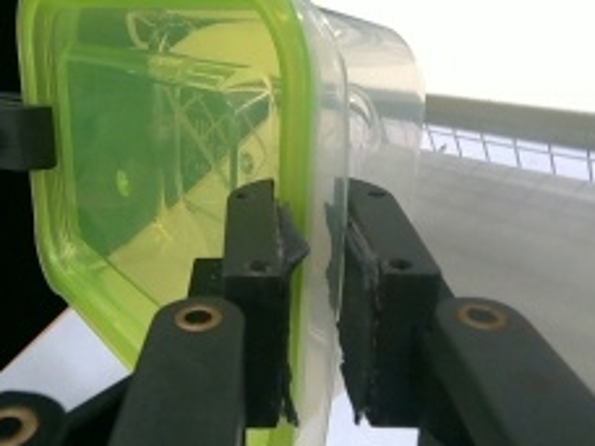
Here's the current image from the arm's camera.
Q: Estimate depth: the spot at pixel (390, 410). Measure in inches.
A: It's about 3.1 inches away.
Q: Which is the closer of the two, the spot at pixel (546, 236) or the spot at pixel (262, 402)?
A: The nearer one is the spot at pixel (262, 402).
Q: Less than 2 inches from the camera: is that where the spot at pixel (110, 405) is?
A: Nope
Q: the camera and the spot at pixel (244, 311) more than 2 inches apart?
A: Yep
Q: Please report the distance between the lens and the spot at pixel (270, 340). Measure in inches.
A: 3.1 inches from the camera.
Q: Is the gap between the camera and the spot at pixel (426, 282) smaller than 1.2 inches?
A: Nope
Q: What is the direct line distance between the spot at pixel (110, 405) and the spot at pixel (244, 311) in inches?
A: Estimated: 0.8 inches.
Q: So how far is the spot at pixel (546, 236) from the spot at pixel (262, 402) in inches?
A: Somewhere around 13.2 inches.
